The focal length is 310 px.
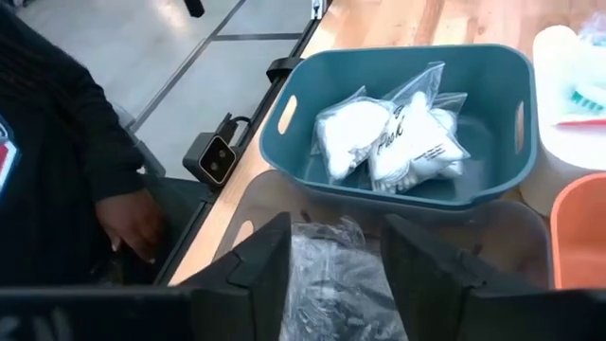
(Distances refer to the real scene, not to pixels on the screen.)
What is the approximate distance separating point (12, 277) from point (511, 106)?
2.165 feet

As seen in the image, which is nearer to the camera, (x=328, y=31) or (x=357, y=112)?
(x=357, y=112)

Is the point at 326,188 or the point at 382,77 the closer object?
the point at 326,188

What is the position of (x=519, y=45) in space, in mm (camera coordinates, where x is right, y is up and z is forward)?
(247, 145, 347)

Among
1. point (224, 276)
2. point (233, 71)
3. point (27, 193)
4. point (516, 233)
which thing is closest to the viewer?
point (224, 276)

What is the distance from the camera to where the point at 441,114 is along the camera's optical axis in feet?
0.957

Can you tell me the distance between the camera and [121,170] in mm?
551

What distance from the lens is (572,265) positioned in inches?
8.46

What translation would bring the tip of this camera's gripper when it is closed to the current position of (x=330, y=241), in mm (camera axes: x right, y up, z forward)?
(12, -39, 145)

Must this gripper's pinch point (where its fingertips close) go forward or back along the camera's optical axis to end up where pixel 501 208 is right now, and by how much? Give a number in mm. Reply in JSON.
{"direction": "forward", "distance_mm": 92}

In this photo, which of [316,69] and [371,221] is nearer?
[371,221]

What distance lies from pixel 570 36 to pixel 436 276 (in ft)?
0.902

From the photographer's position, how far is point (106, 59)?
2598 millimetres

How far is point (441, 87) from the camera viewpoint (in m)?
0.296

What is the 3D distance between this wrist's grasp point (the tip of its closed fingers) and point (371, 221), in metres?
0.163

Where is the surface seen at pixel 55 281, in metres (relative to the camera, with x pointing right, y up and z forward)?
(-0.407, -0.179, 0.496)

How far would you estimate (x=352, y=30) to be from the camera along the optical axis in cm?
47.2

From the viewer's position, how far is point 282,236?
0.279 feet

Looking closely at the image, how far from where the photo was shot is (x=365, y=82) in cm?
32.1

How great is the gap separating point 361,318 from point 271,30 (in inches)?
82.99

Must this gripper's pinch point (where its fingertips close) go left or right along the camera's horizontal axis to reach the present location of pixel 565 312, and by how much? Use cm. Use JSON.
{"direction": "right", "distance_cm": 2.2}

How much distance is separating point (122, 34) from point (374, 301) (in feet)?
11.205

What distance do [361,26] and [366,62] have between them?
20.2 centimetres

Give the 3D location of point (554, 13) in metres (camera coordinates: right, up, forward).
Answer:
(0.300, 0.190, 0.363)

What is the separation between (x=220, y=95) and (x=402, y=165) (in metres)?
1.658

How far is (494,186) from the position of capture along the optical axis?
0.257m

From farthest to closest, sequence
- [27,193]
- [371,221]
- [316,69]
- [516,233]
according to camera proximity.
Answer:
[27,193]
[316,69]
[371,221]
[516,233]
